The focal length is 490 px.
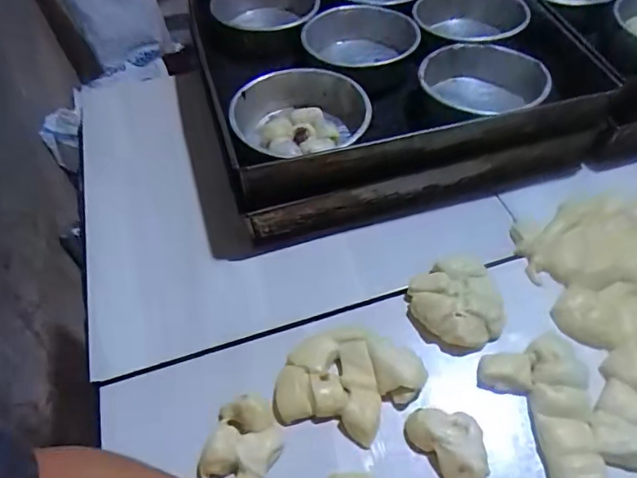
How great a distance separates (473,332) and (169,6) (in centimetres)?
224.2

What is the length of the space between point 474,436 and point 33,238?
1.405 metres

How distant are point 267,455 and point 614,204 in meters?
0.484

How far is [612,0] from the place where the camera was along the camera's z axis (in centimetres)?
70.0

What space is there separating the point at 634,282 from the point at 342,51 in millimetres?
505

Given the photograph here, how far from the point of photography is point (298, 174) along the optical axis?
517 millimetres

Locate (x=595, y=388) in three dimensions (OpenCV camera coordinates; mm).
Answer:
(256, 138, 440)

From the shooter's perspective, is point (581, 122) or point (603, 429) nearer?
point (603, 429)

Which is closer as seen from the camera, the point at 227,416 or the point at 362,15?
the point at 227,416

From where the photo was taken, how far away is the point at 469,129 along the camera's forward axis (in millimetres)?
536

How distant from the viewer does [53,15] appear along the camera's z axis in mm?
2057

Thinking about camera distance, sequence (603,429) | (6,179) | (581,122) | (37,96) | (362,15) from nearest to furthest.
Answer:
(603,429)
(581,122)
(362,15)
(6,179)
(37,96)

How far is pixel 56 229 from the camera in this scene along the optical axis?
4.740 feet

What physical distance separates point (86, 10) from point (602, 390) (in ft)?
7.102

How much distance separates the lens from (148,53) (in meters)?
1.986

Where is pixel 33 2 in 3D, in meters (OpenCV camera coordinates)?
(-1.183, -0.983, 2.080)

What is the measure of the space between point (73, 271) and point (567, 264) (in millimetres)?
1383

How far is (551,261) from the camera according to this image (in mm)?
527

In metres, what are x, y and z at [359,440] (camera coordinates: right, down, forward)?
(0.037, 0.179, 0.433)

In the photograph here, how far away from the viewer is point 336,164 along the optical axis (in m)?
0.522

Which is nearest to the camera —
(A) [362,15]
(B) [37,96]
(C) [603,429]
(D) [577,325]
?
(C) [603,429]

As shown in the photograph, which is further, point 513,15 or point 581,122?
point 513,15

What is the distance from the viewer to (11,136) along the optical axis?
1603 millimetres
